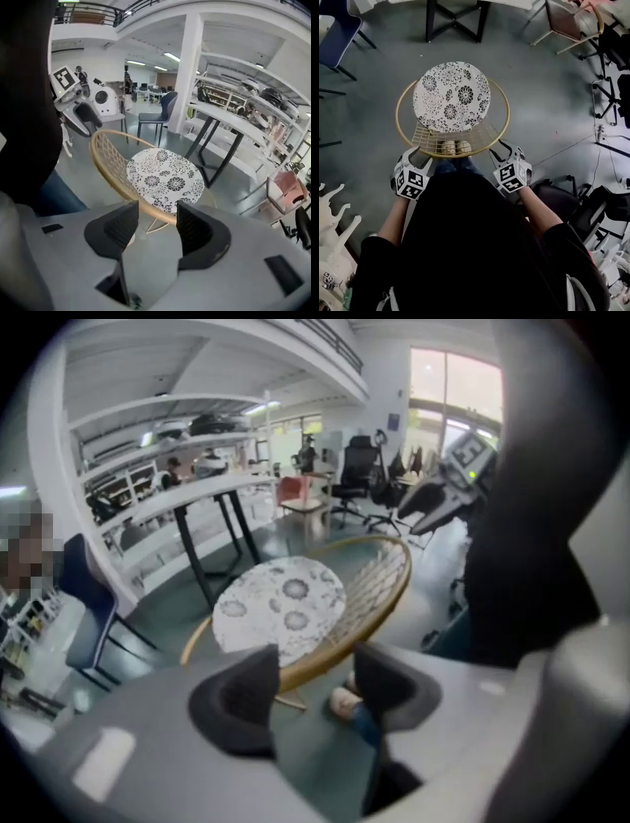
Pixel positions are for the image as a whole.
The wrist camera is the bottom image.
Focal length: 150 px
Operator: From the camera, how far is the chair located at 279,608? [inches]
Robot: 17.9 inches
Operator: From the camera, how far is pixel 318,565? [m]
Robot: 0.551 meters
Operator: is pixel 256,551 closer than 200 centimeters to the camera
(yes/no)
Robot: yes
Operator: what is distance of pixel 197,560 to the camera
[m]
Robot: 0.746 meters
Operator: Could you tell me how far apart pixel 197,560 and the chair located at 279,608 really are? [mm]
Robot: 655 millimeters
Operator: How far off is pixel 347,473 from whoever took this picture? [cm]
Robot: 190.9 centimeters
